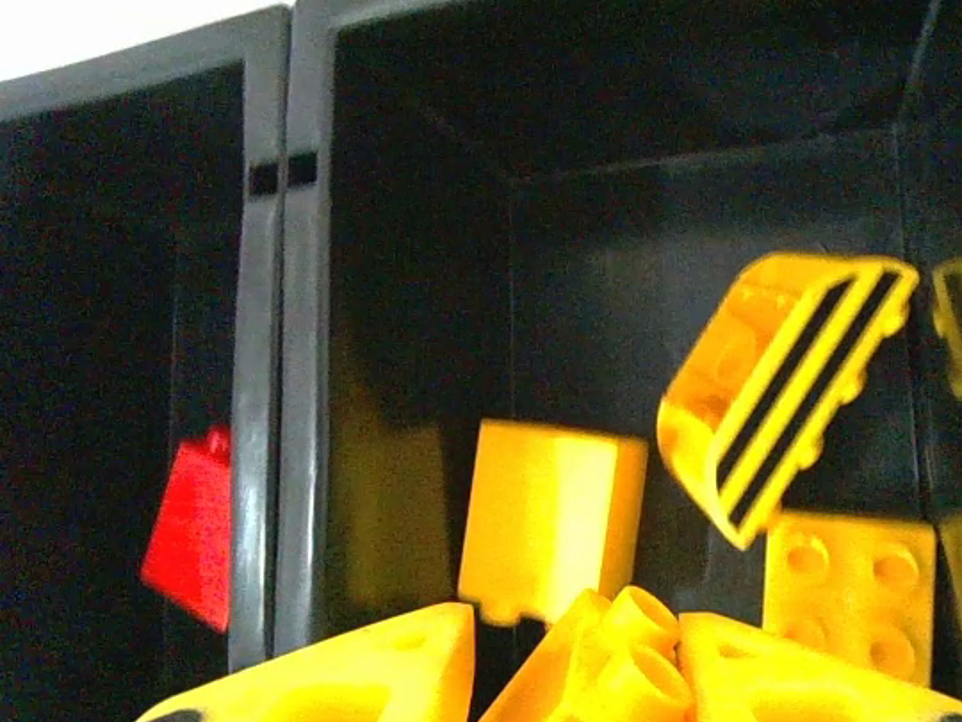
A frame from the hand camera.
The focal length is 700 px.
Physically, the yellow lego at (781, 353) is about 57 mm in length.
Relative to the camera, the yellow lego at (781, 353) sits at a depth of 133 mm.
